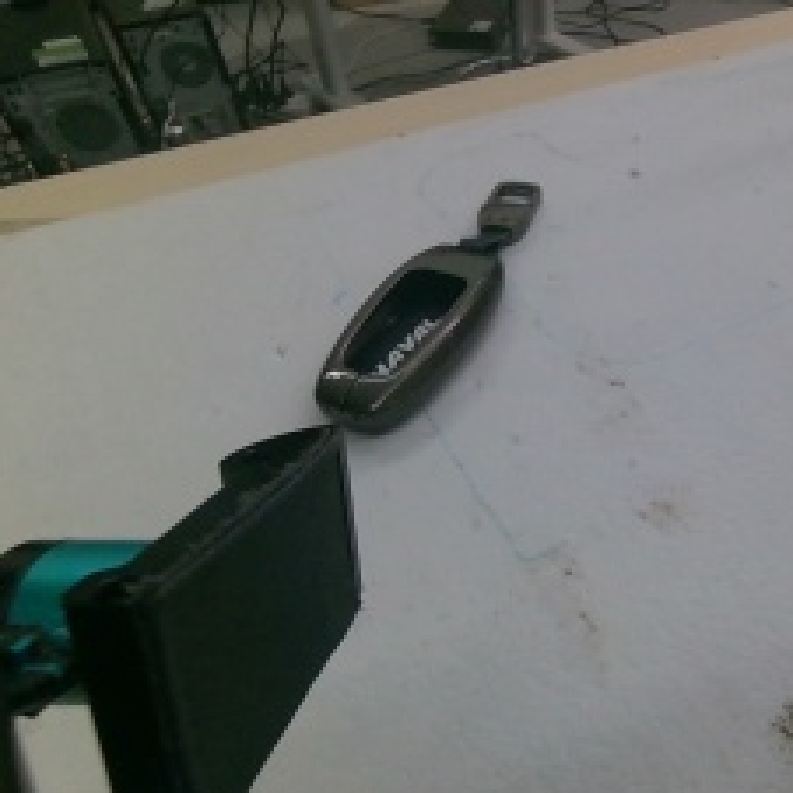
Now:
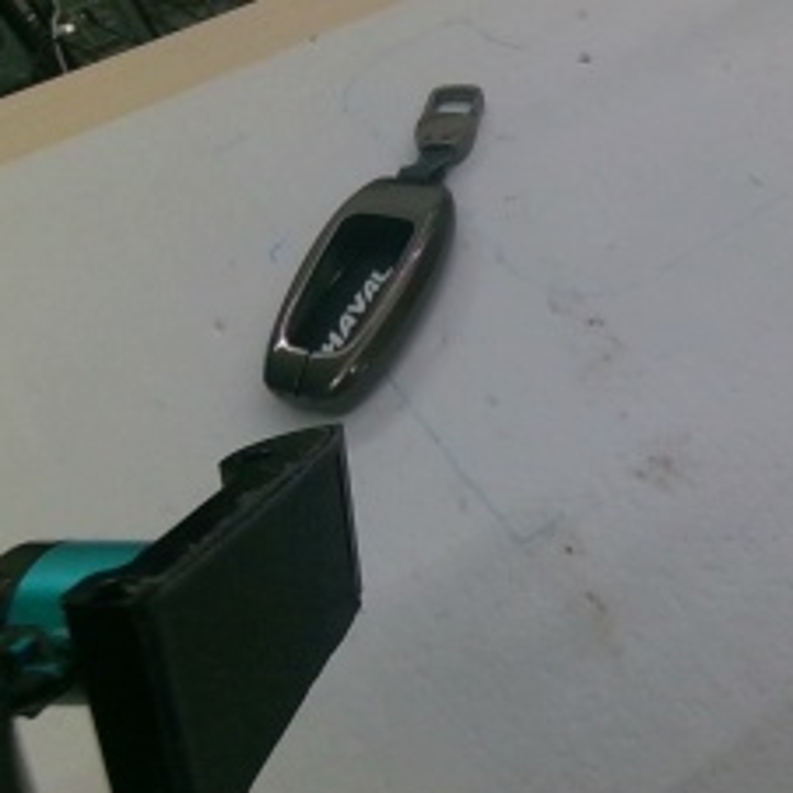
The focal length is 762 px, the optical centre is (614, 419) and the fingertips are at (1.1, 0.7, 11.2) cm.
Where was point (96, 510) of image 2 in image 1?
[148, 497]
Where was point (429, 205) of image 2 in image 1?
[482, 270]
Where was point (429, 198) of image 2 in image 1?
[482, 265]
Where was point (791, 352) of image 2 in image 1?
[792, 427]
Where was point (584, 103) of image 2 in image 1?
[629, 207]
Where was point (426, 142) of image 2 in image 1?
[486, 222]
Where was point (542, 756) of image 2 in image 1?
[519, 753]
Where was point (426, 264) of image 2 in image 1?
[471, 320]
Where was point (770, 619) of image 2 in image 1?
[749, 654]
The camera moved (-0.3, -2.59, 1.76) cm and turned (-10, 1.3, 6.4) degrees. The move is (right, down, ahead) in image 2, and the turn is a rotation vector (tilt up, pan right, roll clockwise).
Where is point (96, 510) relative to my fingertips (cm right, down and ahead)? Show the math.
Match in image 1: (148, 497)
Lens distortion: small
Corrected for the turn = (148, 497) rotated by (10, -1.3, -6.4) degrees = (132, 417)
Disparity in y = 417 − 510 = -93 px
Pixels from centre = 417 − 419 = -2 px
Depth = (focal length × move down − pixels from centre × move ahead) / disparity = (762 × (-2.59) − (-2) × 1.76) / (-93) = (-1973.58 − (-3.52)) / (-93) = -1970.06 / (-93) = 21.2 cm
Right of the camera ≈ -14.6 cm
Down from the camera ≈ 2.6 cm
From the fingertips = (right, down, depth) − fingertips = (-14.6, 2.6, 21.2) − (1.1, 0.7, 11.2) = (-15.7, 1.9, 10.0) cm
Between the fingers? no
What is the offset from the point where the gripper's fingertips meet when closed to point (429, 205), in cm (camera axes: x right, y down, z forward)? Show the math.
Match in image 1: (482, 270)
Lens distortion: small
Corrected for the turn = (482, 270) rotated by (10, -1.3, -6.4) degrees = (433, 143)
Disparity in y = 143 − 205 = -62 px
Pixels from centre = 143 − 419 = -276 px
Depth = (focal length × move down − pixels from centre × move ahead) / disparity = (762 × (-2.59) − (-276) × 1.76) / (-62) = (-1973.58 − (-485.76)) / (-62) = -1487.82 / (-62) = 24.0 cm
Right of the camera = (x − centre x) × depth / focal length = (429 − 614) × 24.0 / 762 = -5.8 cm
Down from the camera = (y − centre y) × depth / focal length = (205 − 419) × 24.0 / 762 = -6.7 cm
From the fingertips = (right, down, depth) − fingertips = (-5.8, -6.7, 24.0) − (1.1, 0.7, 11.2) = (-6.9, -7.4, 12.8) cm
Between the fingers? no
